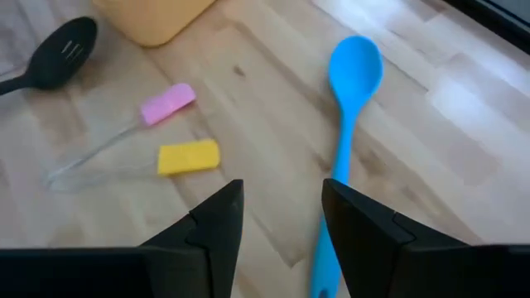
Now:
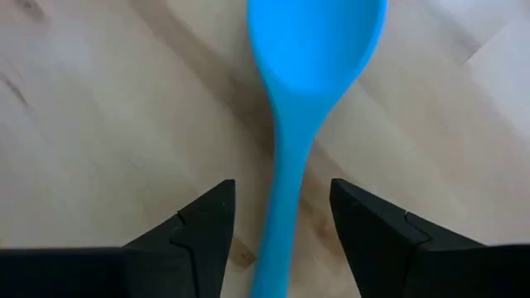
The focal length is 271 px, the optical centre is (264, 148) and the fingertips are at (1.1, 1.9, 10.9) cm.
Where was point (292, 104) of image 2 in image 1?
[347, 100]
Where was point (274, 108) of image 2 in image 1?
[339, 103]
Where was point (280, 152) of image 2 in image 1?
[342, 122]
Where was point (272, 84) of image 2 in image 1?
[338, 92]
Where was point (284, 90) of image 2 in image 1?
[343, 95]
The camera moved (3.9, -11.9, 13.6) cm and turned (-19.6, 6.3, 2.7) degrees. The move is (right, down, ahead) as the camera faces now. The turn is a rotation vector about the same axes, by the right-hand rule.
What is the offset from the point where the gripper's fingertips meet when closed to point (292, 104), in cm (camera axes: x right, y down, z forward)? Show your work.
In image 1: (347, 100)
Lens distortion: small
With the camera's turn undone = (347, 100) rotated by (19.6, -6.3, -2.7) degrees = (319, -7)
Parallax in y = -7 − 104 = -111 px
Pixels from centre = -7 − 148 = -155 px
Depth = (focal length × move down − pixels from centre × move ahead) / parallax = (271 × (-11.9) − (-155) × 13.6) / (-111) = (-3224.9 − (-2108)) / (-111) = -1116.9 / (-111) = 10.1 cm
Right of the camera = (x − centre x) × depth / focal length = (292 − 264) × 10.1 / 271 = 1.0 cm
Down from the camera = (y − centre y) × depth / focal length = (104 − 148) × 10.1 / 271 = -1.6 cm
From the fingertips = (right, down, depth) − fingertips = (1.0, -1.6, 10.1) − (1.1, 1.9, 10.9) = (-0.1, -3.5, -0.8) cm
Would the fingertips close on that exact spot? no
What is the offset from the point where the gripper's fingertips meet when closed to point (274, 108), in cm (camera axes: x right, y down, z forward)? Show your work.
In image 1: (339, 103)
Lens distortion: small
With the camera's turn undone = (339, 103) rotated by (19.6, -6.3, -2.7) degrees = (310, -3)
Parallax in y = -3 − 108 = -111 px
Pixels from centre = -3 − 148 = -151 px
Depth = (focal length × move down − pixels from centre × move ahead) / parallax = (271 × (-11.9) − (-151) × 13.6) / (-111) = (-3224.9 − (-2053.6)) / (-111) = -1171.3 / (-111) = 10.6 cm
Right of the camera = (x − centre x) × depth / focal length = (274 − 264) × 10.6 / 271 = 0.4 cm
Down from the camera = (y − centre y) × depth / focal length = (108 − 148) × 10.6 / 271 = -1.6 cm
From the fingertips = (right, down, depth) − fingertips = (0.4, -1.6, 10.6) − (1.1, 1.9, 10.9) = (-0.7, -3.5, -0.3) cm
Would the fingertips close on that exact spot? no
